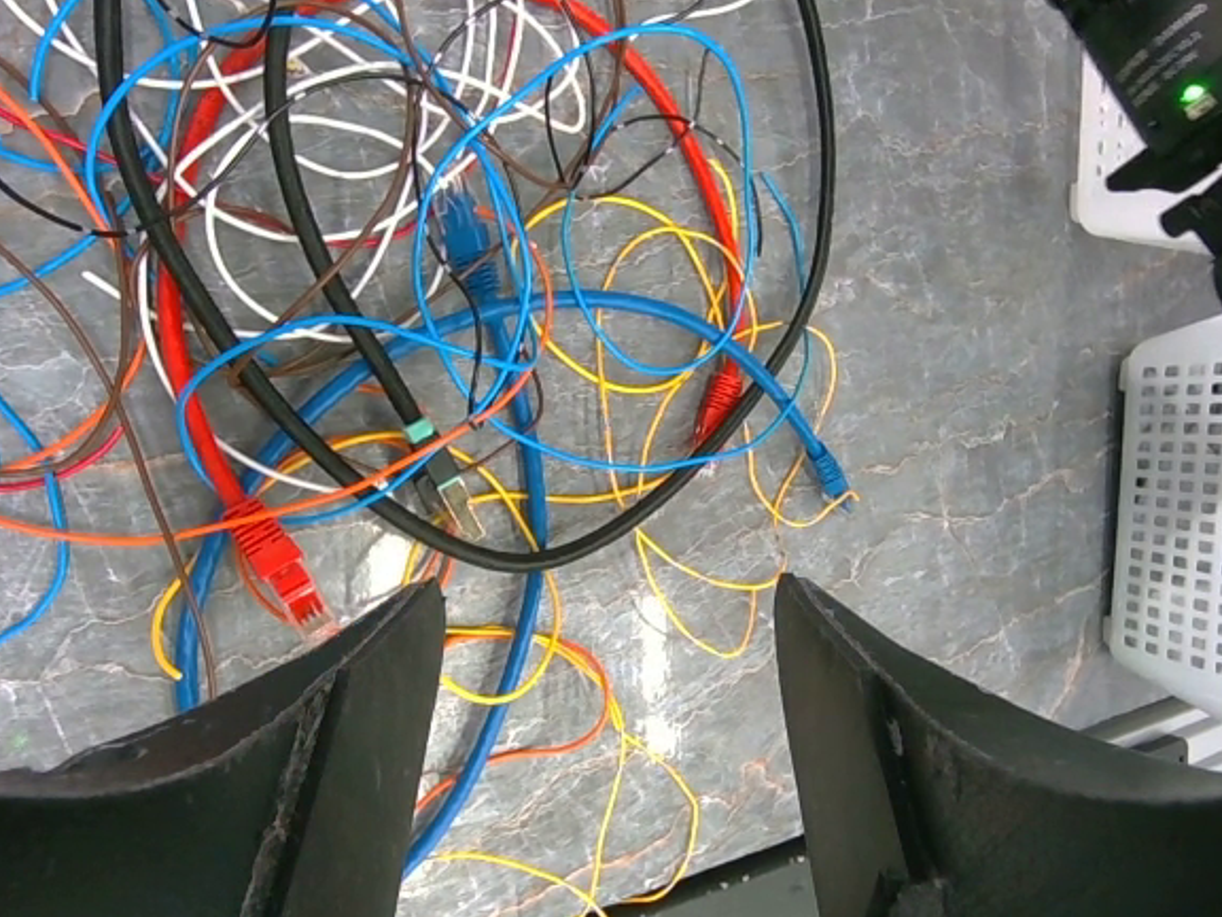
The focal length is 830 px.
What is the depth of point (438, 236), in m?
0.270
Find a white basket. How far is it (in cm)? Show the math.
Location: (1201, 478)
Edges: (1194, 325), (1194, 705)
Apparent size = 705 - 325 = 380 px
True size ~ 20.4 cm
Distance from the camera = focal length * true size / apparent size = 830 * 20.4 / 380 = 44.6 cm
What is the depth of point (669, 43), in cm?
31.5
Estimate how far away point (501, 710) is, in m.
0.283
